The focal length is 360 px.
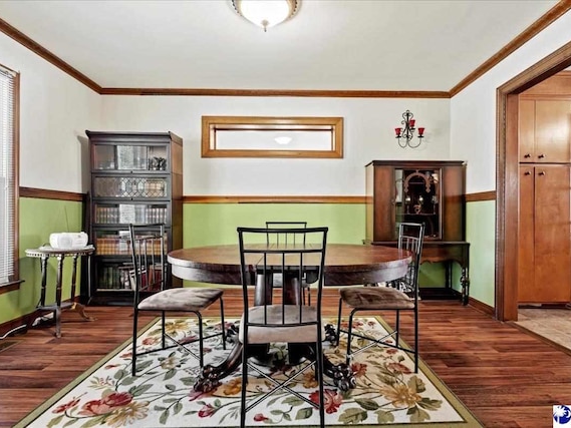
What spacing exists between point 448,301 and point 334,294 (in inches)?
49.3

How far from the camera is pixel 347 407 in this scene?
1.80 m

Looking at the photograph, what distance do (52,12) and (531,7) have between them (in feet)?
11.2

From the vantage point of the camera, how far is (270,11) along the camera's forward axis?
8.08 feet

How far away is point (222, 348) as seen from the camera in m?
2.60

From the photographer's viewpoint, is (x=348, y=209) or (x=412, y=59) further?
(x=348, y=209)

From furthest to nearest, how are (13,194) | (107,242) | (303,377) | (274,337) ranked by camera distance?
(107,242) > (13,194) > (303,377) > (274,337)

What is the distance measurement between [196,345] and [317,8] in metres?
2.55

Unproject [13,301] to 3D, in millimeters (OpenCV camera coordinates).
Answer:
(-2155, 693, 2968)

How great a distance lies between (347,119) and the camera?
4341 mm

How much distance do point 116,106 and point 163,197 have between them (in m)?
1.33

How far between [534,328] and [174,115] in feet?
14.0

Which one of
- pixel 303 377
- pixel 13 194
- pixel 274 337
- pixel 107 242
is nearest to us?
pixel 274 337

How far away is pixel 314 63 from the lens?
3.51m

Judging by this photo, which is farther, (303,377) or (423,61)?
(423,61)

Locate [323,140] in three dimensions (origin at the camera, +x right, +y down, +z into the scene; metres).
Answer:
(0.47, -0.89, 4.39)

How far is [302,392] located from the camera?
76.4 inches

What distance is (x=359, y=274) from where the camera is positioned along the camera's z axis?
1.78 m

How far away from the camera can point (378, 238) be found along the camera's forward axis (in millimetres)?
3886

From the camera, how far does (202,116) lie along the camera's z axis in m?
4.34

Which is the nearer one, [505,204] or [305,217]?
[505,204]

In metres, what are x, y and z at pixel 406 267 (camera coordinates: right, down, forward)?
(0.67, 0.29, 1.98)

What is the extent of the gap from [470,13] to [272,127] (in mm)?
2362
